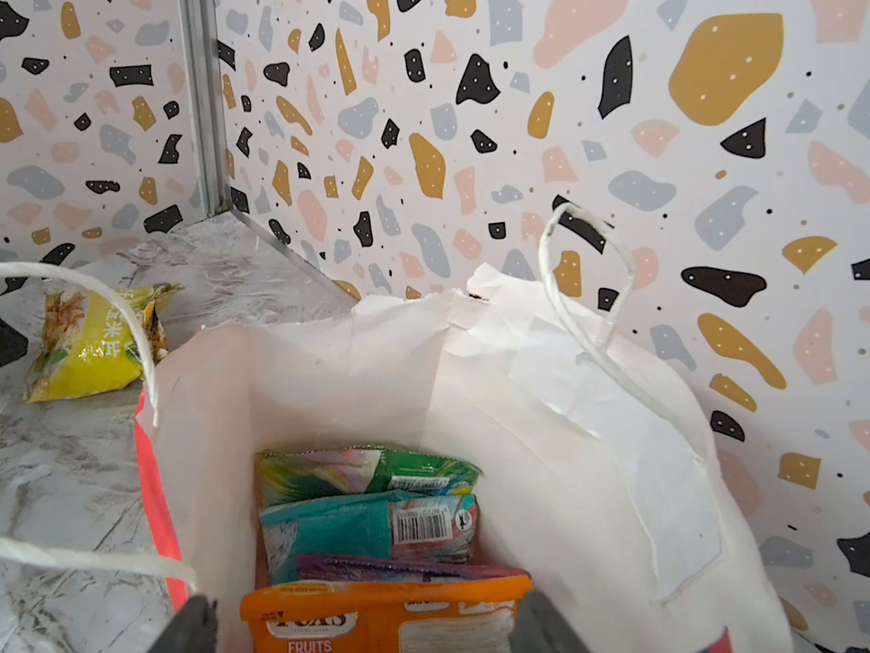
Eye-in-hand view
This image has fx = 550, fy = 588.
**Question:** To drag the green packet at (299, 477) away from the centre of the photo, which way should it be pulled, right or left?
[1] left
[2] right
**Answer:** [1]

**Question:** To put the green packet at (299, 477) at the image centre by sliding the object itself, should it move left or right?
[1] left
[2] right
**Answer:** [2]

